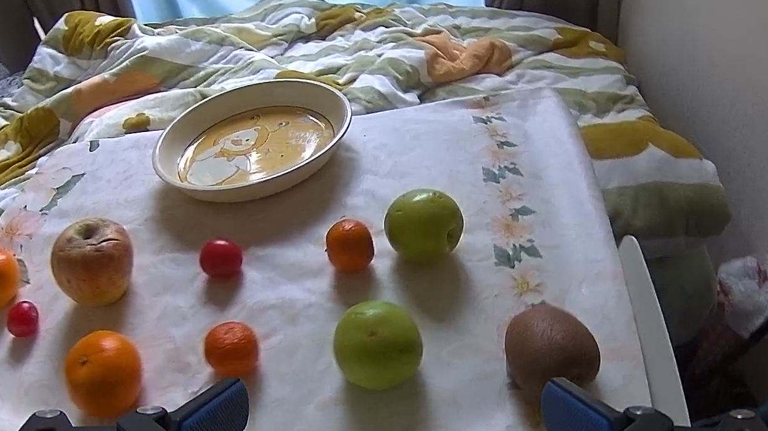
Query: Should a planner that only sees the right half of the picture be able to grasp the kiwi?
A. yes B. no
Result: A. yes
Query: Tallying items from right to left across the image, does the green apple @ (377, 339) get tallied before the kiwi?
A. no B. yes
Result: A. no
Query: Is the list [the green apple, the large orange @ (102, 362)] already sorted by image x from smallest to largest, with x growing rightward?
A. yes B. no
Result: B. no
